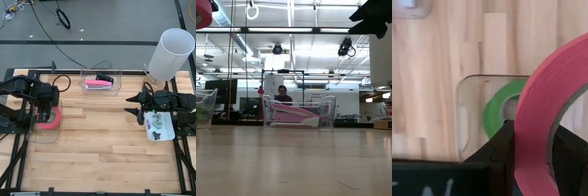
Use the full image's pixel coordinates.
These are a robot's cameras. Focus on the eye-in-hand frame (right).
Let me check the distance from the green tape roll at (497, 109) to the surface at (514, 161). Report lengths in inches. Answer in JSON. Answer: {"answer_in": 8.5}
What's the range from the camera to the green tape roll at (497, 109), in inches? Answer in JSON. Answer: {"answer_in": 12.0}
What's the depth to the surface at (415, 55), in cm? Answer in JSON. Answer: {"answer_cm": 38.4}
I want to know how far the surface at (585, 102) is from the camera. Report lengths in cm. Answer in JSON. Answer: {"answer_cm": 31.4}
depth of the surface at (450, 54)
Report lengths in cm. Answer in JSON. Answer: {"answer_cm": 36.5}
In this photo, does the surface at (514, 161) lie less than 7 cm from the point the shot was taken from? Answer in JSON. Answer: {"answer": false}
